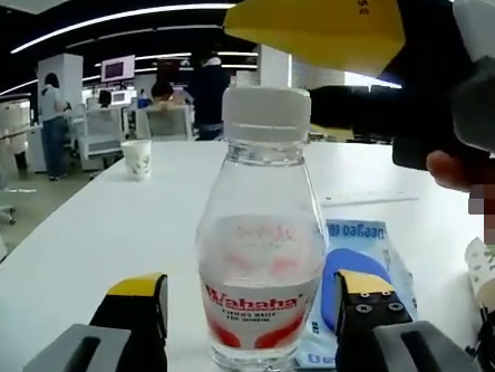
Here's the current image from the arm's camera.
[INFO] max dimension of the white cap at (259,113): 29mm.
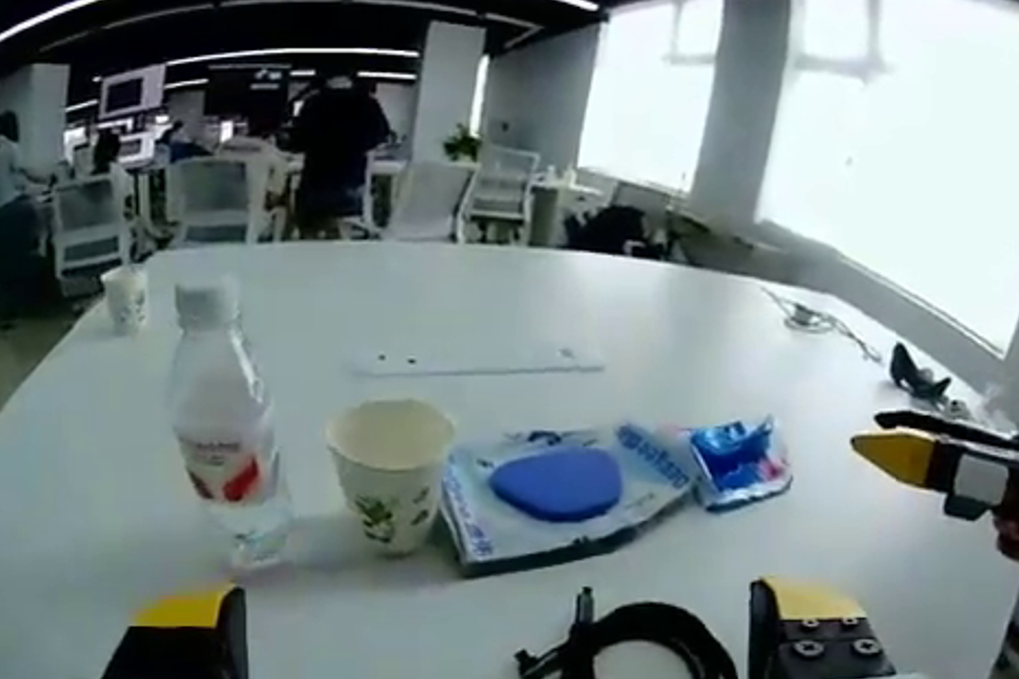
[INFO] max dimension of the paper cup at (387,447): 96mm.
